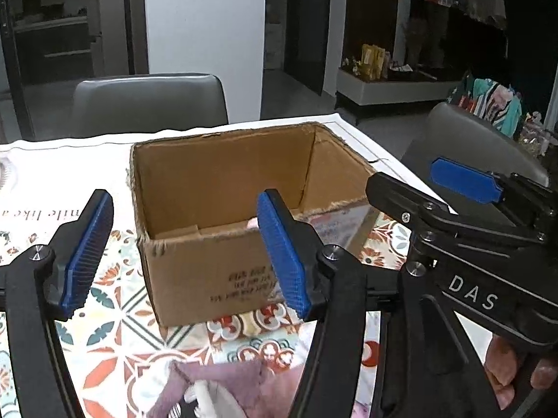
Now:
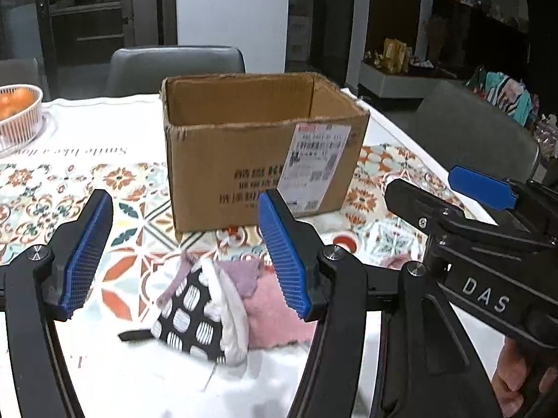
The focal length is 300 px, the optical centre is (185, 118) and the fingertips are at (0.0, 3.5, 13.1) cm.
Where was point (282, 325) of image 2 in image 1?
out of view
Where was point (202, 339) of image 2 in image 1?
out of view
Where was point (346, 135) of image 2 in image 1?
[364, 215]
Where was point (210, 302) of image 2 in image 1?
out of view
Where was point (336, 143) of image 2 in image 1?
[350, 225]
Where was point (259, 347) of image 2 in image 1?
out of view
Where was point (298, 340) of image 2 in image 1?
out of view
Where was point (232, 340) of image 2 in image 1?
out of view
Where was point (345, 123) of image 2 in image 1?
[364, 203]
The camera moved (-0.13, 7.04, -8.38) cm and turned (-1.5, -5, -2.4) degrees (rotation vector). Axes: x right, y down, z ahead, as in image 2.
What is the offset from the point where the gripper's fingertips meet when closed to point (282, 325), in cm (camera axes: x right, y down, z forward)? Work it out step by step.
In image 1: out of view, so can't triangulate
Depth ≈ 20.8 cm
Right of the camera ≈ 8.6 cm
Down from the camera ≈ 18.2 cm
Offset = (right, down, depth) − fingertips = (8.6, 18.2, 20.8) − (0.0, 3.5, 13.1) = (8.6, 14.7, 7.7) cm
Would the fingertips close on that exact spot? no
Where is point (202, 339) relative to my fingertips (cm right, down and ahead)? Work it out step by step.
In image 1: out of view, so can't triangulate
Depth ≈ 19.0 cm
Right of the camera ≈ 1.4 cm
Down from the camera ≈ 17.5 cm
Offset = (right, down, depth) − fingertips = (1.4, 17.5, 19.0) − (0.0, 3.5, 13.1) = (1.4, 14.0, 5.9) cm
Would the fingertips close on that exact spot? no
